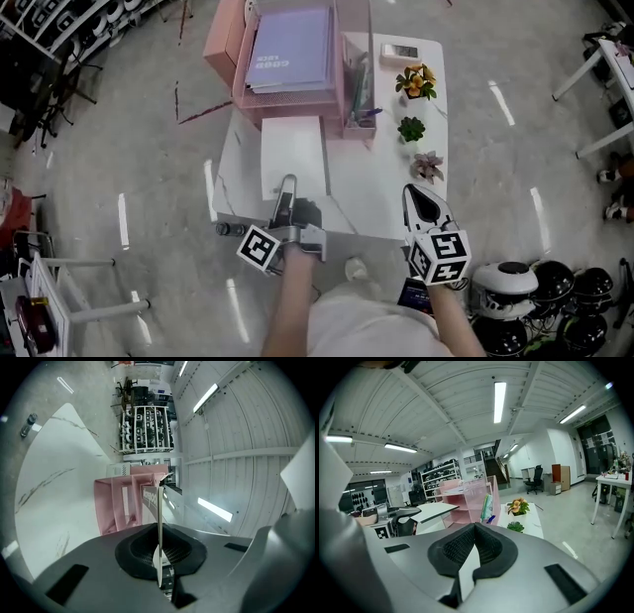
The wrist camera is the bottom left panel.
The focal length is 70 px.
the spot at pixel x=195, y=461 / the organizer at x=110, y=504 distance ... 2.88 m
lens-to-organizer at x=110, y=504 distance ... 0.35 m
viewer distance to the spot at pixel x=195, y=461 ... 2.48 m
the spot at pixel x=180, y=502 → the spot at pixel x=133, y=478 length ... 4.60 m
